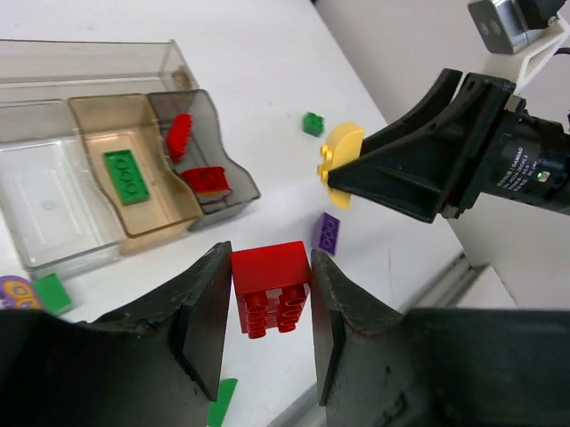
* **nearer to lens (the surface at (x=525, y=361) / the surface at (x=292, y=367)):** the surface at (x=525, y=361)
* **the surface at (x=176, y=303) depth value:** 0.085 m
* **the surface at (x=167, y=325)/the surface at (x=435, y=139) farther from lens:** the surface at (x=435, y=139)
* **the surface at (x=534, y=250) camera range:** 0.676 m
* **real distance the surface at (x=292, y=367) to the surface at (x=167, y=325):** 0.388 m
* **distance camera to the surface at (x=503, y=200):** 0.691 m
